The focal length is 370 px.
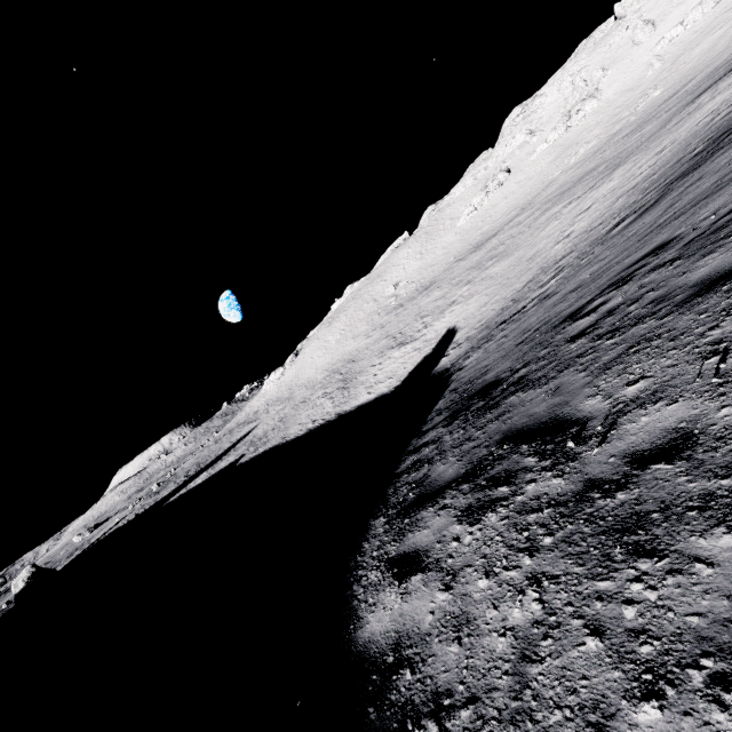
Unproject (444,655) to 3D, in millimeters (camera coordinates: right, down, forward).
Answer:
(488, 1806, 2279)

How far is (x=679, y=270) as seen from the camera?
5133 mm

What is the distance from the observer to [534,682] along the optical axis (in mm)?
1765

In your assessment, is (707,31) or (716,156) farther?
(707,31)

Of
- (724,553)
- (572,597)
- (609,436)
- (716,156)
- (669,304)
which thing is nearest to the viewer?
(724,553)

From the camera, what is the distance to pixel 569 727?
1.52m

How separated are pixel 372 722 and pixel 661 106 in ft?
182

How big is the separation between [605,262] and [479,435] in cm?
902

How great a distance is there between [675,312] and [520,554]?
332 centimetres

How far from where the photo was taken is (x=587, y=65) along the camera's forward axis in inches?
2491

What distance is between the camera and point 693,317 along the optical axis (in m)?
3.59

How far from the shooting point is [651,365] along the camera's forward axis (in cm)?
342

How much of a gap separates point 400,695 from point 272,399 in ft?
262

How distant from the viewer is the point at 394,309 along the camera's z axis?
210ft

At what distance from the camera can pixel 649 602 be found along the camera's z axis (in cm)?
171

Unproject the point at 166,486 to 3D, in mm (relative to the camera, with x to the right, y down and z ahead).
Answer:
(-37763, 22831, 69250)

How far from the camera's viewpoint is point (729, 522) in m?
1.78

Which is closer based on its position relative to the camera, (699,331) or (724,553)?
(724,553)

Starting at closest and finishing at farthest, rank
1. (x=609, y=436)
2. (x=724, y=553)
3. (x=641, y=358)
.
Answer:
(x=724, y=553) → (x=609, y=436) → (x=641, y=358)

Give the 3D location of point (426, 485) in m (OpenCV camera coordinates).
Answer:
(0.83, 1.65, 5.05)

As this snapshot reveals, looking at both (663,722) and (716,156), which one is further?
(716,156)

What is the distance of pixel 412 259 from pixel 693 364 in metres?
76.2

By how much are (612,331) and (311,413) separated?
138 ft
